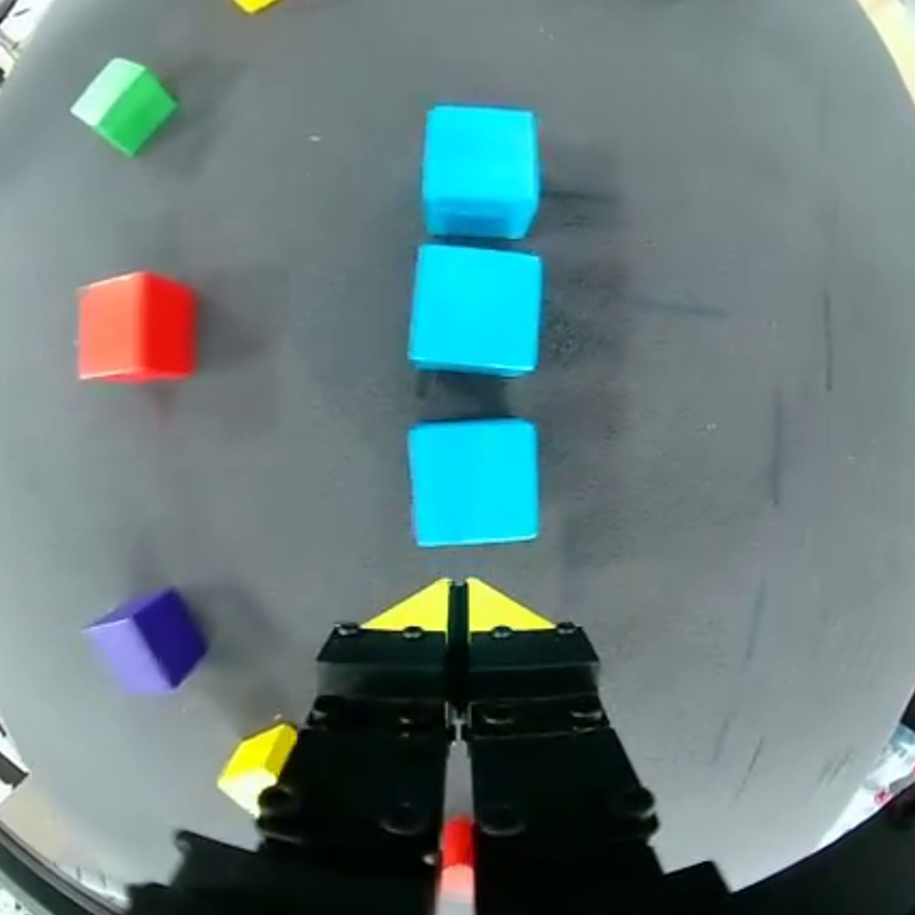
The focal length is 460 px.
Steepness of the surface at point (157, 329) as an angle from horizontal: 88°
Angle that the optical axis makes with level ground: 83°
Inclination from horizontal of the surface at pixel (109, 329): 1°
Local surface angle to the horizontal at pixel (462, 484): 1°
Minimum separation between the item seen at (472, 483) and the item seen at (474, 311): 10 millimeters
